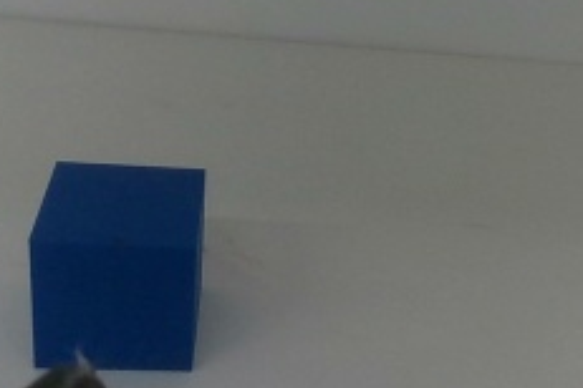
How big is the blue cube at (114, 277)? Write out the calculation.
Actual size ≈ 7.0 cm
Endpoints: (111, 369), (119, 168)
Size in pixels = √((119 - 111)² + (369 - 168)²) = 201 px
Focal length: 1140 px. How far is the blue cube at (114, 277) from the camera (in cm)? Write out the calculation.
Distance = focal length · actual size / size in pixels = 1140 · 7.0 / 201 = 39.7 cm
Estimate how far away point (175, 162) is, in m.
0.515
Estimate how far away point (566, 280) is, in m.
0.465
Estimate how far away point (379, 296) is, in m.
0.440
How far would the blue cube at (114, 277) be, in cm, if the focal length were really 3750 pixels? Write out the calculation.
Distance = focal length · actual size / size in pixels = 3750 · 7.0 / 201 = 130.6 cm
